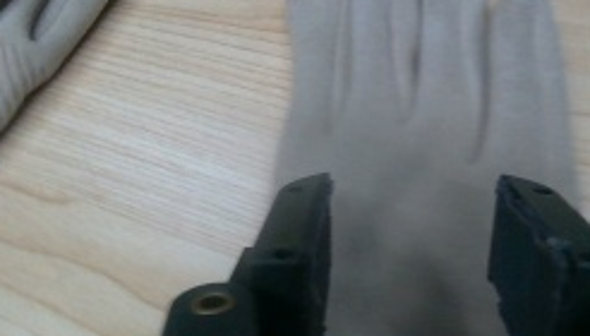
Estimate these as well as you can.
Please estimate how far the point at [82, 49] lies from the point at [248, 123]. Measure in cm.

6.9

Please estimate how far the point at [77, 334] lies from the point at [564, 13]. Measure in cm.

18.5

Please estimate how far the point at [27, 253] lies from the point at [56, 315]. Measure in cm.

2.2

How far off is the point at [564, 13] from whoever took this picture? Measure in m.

0.177

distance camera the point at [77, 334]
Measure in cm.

14.1

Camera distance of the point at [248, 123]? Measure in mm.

169

